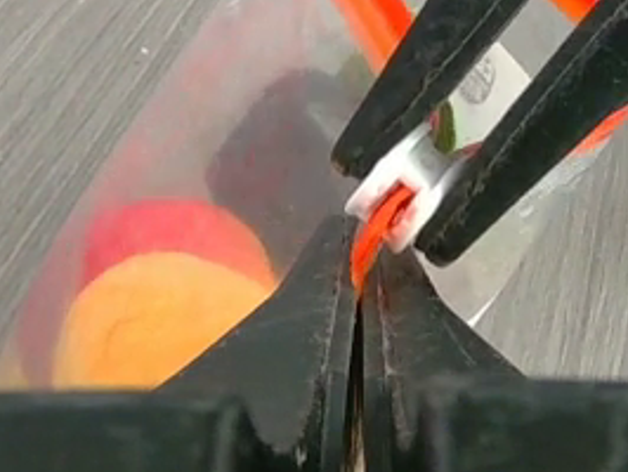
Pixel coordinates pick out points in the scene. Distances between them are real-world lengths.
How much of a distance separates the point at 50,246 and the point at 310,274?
299 mm

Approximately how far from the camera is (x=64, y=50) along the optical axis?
0.447 metres

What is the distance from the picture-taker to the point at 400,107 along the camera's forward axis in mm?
112

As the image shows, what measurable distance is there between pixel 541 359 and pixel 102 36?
0.267 metres

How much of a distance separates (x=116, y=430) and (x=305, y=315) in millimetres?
68

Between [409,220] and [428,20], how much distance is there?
1.04 inches

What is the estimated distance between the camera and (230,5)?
0.494 m

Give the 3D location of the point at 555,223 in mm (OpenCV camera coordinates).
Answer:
(130, -7, 493)

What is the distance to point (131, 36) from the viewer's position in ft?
1.521

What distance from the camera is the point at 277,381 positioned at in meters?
0.085

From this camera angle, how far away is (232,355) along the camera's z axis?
92mm

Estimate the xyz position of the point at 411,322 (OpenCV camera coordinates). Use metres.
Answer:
(0.011, 0.009, 0.100)

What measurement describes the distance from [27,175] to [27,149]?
14mm

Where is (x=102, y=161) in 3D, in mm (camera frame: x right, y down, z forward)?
(-95, -34, 423)

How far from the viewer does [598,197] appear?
1.680 ft

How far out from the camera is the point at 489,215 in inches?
4.53

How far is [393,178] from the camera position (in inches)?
4.63
